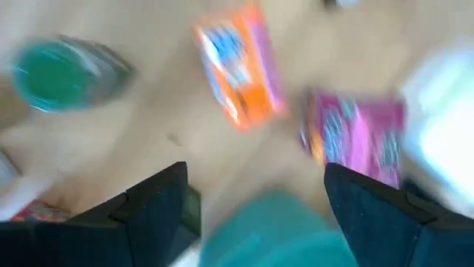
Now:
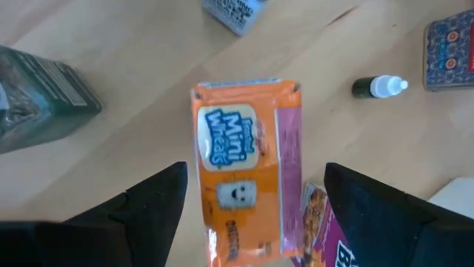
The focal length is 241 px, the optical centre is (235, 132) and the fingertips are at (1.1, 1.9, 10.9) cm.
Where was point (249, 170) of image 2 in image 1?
[242, 64]
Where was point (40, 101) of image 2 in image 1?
[110, 69]
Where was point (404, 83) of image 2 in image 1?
out of view
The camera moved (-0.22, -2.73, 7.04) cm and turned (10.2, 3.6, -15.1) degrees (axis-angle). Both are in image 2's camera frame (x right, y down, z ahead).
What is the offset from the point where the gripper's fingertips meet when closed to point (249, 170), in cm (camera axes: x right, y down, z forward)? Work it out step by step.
Same point in image 1: (242, 64)
Lens distortion: small
Corrected for the turn = (242, 64) rotated by (-10.2, -3.6, 15.1) degrees = (238, 110)
Parallax in y = 110 - 170 = -60 px
Pixels from centre = 110 - 132 = -22 px
Depth = (focal length · move down - pixels from centre · move ahead) / parallax = (241 · (-2.73) - (-22) · 7.04) / (-60) = (-657.93 - (-154.88)) / (-60) = -503.05 / (-60) = 8.4 cm
Right of the camera = (x - centre x) · depth / focal length = (249 - 235) · 8.4 / 241 = 0.5 cm
Down from the camera = (y - centre y) · depth / focal length = (170 - 132) · 8.4 / 241 = 1.3 cm
Offset = (right, down, depth) - fingertips = (0.5, 1.3, 8.4) - (1.1, 1.9, 10.9) = (-0.6, -0.6, -2.5) cm
Is that point where the fingertips would close? maybe
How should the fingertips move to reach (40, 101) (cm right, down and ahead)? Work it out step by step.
Same point in image 1: (110, 69)
Lens distortion: small
Corrected for the turn = (110, 69) rotated by (-10.2, -3.6, 15.1) degrees = (111, 80)
Parallax in x = 111 - 40 = 71 px
Pixels from centre = 111 - 235 = -124 px
Depth = (focal length · move right - pixels from centre · move ahead) / parallax = (241 · (-0.22) - (-124) · 7.04) / 71 = (-53.02 - (-872.96)) / 71 = 819.94 / 71 = 11.5 cm
Right of the camera = (x - centre x) · depth / focal length = (40 - 235) · 11.5 / 241 = -9.3 cm
Down from the camera = (y - centre y) · depth / focal length = (101 - 132) · 11.5 / 241 = -1.5 cm
Offset = (right, down, depth) - fingertips = (-9.3, -1.5, 11.5) - (1.1, 1.9, 10.9) = (-10.4, -3.4, 0.6) cm
Is that point where the fingertips would close? no
